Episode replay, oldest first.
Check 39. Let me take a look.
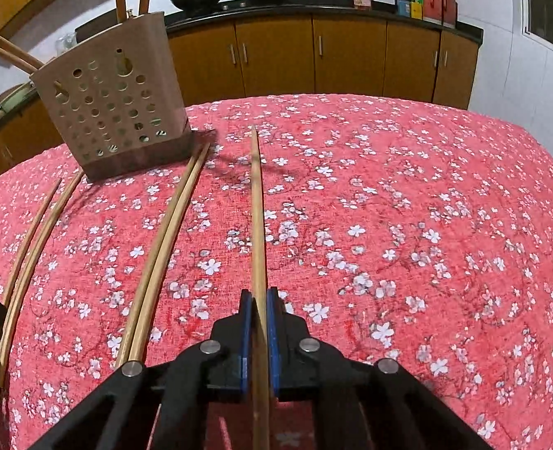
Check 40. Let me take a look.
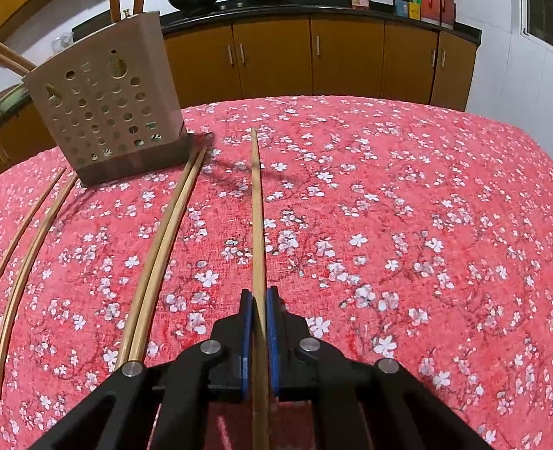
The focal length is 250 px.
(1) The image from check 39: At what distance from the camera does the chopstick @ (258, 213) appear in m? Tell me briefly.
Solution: I'd estimate 0.172 metres.
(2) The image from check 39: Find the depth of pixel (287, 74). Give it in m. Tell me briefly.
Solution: That's 1.170 metres.
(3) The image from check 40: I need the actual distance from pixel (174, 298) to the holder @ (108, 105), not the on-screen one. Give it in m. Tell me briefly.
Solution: Around 0.168 metres.
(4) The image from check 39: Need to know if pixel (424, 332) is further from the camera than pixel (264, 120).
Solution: no
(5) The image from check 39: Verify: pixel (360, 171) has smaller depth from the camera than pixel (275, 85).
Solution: yes
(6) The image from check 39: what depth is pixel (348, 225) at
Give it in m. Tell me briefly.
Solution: I'd estimate 0.162 metres.
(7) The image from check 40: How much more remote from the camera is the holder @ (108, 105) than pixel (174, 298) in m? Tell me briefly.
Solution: by 0.030 metres
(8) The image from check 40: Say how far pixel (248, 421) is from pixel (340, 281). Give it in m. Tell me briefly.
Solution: Approximately 0.087 metres.
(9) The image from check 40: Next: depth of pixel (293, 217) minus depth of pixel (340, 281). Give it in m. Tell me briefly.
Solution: Roughly 0.034 metres farther from the camera.
